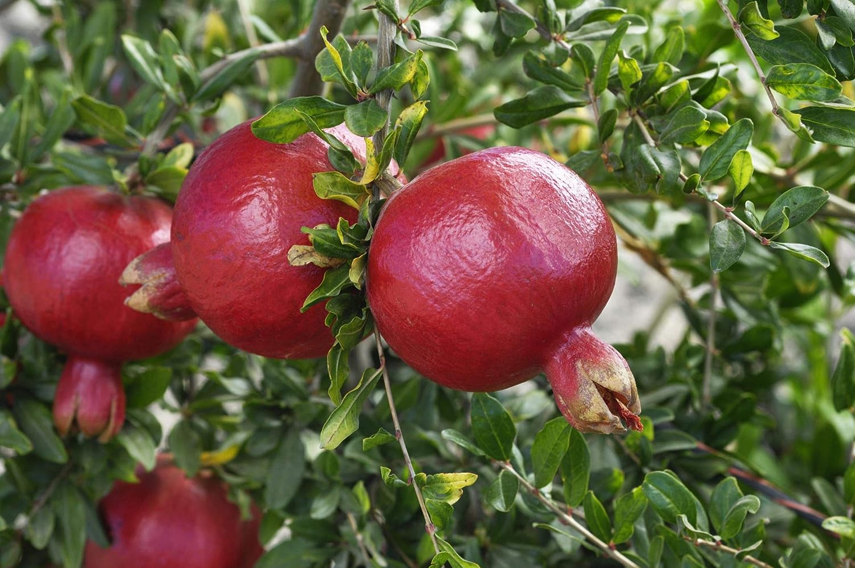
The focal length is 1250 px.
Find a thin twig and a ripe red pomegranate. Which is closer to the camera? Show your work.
Thin twig: pixel (403, 444), depth: about 48.5 cm
Ripe red pomegranate: pixel (502, 283), depth: about 43.5 cm
Compare the depths: 43.5 < 48.5
Closer to the camera: ripe red pomegranate
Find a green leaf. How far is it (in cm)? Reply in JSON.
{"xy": [293, 122], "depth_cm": 47.1}
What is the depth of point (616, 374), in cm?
44.2
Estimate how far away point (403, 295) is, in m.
0.447
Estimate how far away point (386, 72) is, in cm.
46.3
